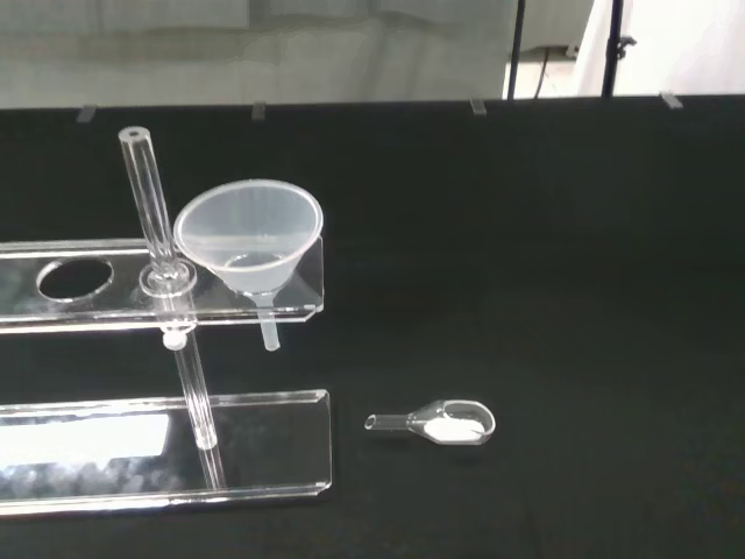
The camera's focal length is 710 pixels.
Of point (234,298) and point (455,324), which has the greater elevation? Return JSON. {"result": "point (234,298)"}
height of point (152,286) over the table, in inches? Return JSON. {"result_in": 7.1}
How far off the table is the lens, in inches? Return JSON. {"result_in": 19.0}
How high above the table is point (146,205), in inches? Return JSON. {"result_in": 9.3}
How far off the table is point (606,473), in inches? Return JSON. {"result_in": 0.0}
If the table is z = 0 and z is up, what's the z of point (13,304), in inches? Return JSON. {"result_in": 7.1}
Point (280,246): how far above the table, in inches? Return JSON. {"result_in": 7.4}
